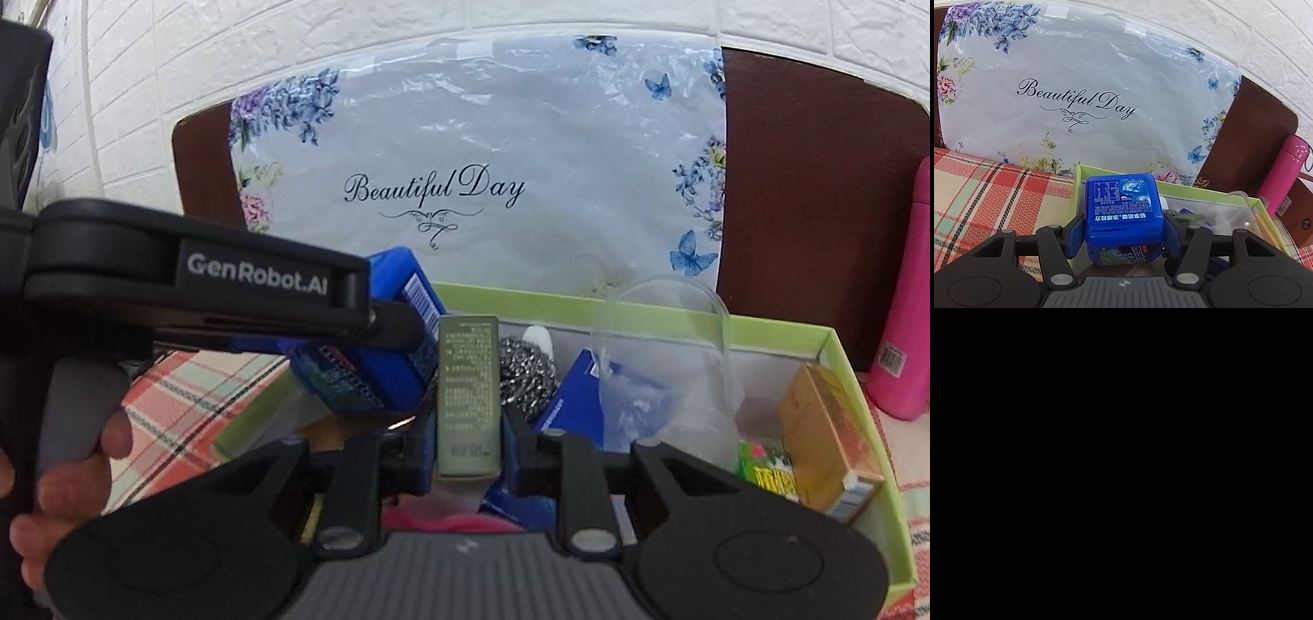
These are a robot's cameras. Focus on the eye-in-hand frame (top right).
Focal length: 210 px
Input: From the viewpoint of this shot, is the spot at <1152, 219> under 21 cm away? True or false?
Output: true
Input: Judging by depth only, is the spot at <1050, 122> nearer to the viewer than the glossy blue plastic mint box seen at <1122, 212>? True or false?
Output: false
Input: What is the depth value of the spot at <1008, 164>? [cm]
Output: roughly 32.6 cm
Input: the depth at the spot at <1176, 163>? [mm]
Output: roughly 366 mm
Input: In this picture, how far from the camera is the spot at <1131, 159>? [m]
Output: roughly 0.352 m
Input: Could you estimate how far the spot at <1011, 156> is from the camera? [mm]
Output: roughly 326 mm
